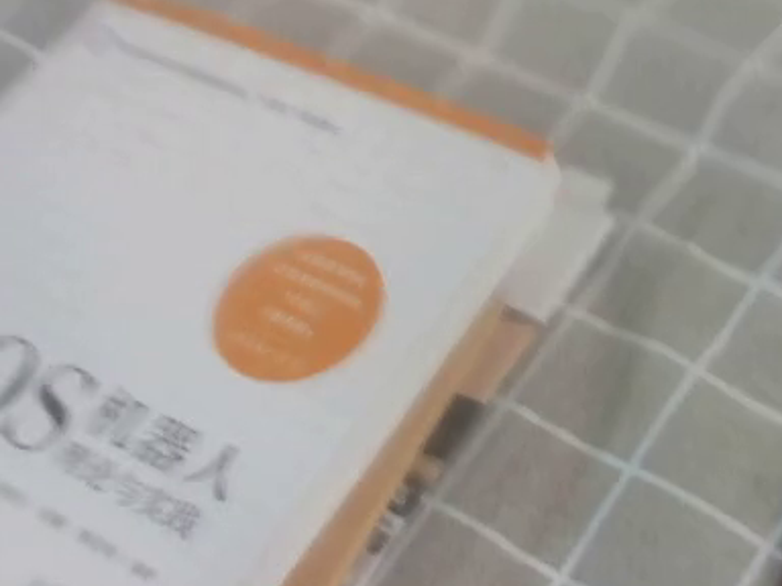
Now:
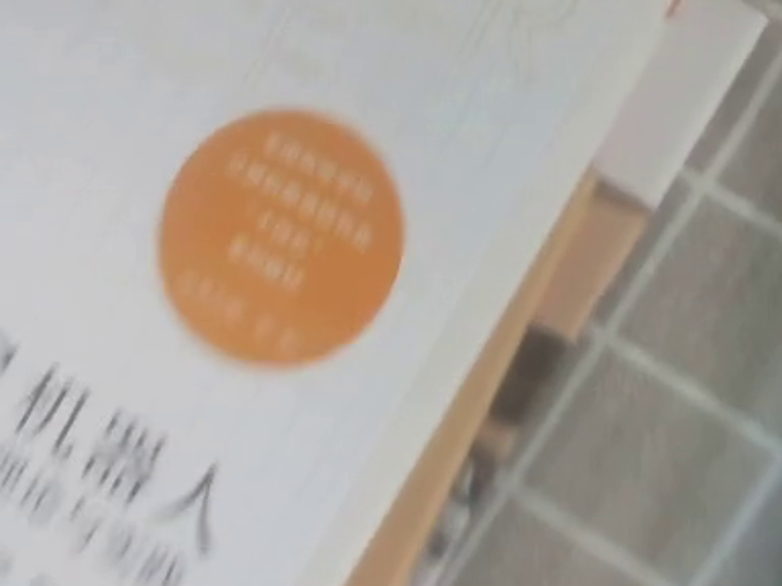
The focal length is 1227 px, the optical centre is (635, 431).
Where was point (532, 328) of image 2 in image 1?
[458, 394]
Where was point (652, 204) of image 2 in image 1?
[542, 319]
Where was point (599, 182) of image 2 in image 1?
[506, 305]
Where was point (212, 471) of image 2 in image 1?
[228, 449]
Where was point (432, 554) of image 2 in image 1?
[374, 548]
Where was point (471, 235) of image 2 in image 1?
[426, 299]
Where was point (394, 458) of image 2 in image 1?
[361, 445]
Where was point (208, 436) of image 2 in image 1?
[231, 426]
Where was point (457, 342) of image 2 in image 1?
[410, 371]
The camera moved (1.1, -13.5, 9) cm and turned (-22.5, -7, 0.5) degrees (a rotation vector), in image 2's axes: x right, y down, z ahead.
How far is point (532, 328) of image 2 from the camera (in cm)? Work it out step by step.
Same point in image 1: (458, 394)
Lens distortion: small
With the camera's turn undone = (458, 394) rotated by (22.5, 7, -0.5) degrees = (599, -117)
Shift in y = -117 - 328 = -445 px
Pixels from centre = -117 - 431 = -548 px
Depth = (focal length * move down - pixels from centre * move ahead) / shift = (1227 * (-13.5) - (-548) * 9) / (-445) = (-16564.5 - (-4932)) / (-445) = -11632.5 / (-445) = 26.1 cm
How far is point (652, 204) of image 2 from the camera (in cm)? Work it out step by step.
Same point in image 1: (542, 319)
Lens distortion: small
With the camera's turn undone = (542, 319) rotated by (22.5, 7, -0.5) degrees = (689, -213)
Shift in y = -213 - 204 = -417 px
Pixels from centre = -213 - 431 = -644 px
Depth = (focal length * move down - pixels from centre * move ahead) / shift = (1227 * (-13.5) - (-644) * 9) / (-417) = (-16564.5 - (-5796)) / (-417) = -10768.5 / (-417) = 25.8 cm
